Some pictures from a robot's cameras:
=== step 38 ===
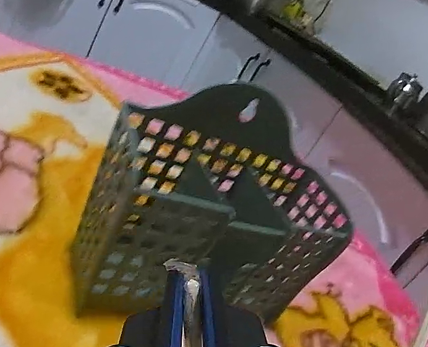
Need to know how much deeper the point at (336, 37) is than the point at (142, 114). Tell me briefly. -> 139.2 cm farther.
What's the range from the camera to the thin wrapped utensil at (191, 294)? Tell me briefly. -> Around 11.0 cm.
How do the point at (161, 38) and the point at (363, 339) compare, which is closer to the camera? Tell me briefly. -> The point at (363, 339), I think.
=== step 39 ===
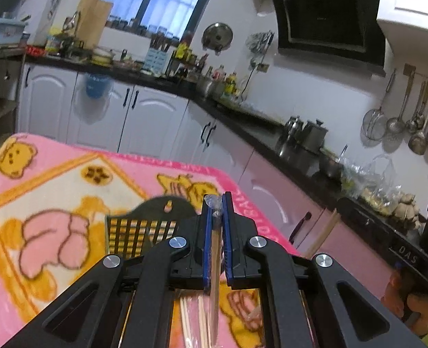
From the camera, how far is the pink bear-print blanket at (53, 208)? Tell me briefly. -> Looks like 33.5 cm.
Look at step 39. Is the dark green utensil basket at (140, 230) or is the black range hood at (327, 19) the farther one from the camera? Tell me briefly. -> The black range hood.
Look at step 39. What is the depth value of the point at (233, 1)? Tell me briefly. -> About 158.0 cm.
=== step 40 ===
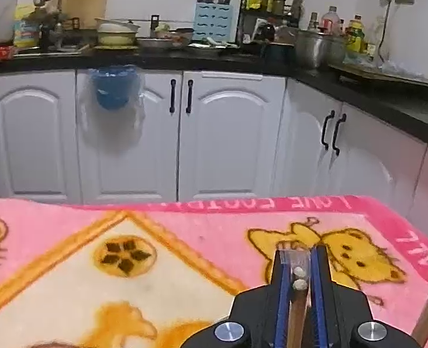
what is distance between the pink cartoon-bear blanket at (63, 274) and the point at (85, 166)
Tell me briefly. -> roughly 103.3 cm
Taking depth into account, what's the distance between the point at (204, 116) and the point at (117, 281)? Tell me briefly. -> About 101.8 cm.
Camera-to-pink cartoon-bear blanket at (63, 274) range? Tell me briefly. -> About 42.1 cm.
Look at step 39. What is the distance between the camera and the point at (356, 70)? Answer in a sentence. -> It's about 91.3 cm away.
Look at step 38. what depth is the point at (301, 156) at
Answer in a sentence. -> That's 87.5 cm.
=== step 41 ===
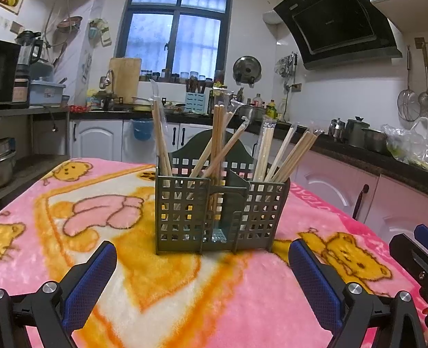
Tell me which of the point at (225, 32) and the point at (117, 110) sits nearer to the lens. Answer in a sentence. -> The point at (117, 110) is nearer the lens.
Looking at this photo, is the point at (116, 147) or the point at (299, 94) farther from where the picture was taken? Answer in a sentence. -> The farther one is the point at (299, 94).
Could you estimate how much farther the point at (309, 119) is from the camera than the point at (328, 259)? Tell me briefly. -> 122.9 cm behind.
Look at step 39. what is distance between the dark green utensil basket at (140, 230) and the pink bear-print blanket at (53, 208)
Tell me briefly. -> About 22.5 cm apart.
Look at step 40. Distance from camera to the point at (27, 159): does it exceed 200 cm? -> no
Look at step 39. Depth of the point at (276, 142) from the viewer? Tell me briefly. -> Looks like 88.8 cm.
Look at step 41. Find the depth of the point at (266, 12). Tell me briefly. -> Approximately 177.4 cm.
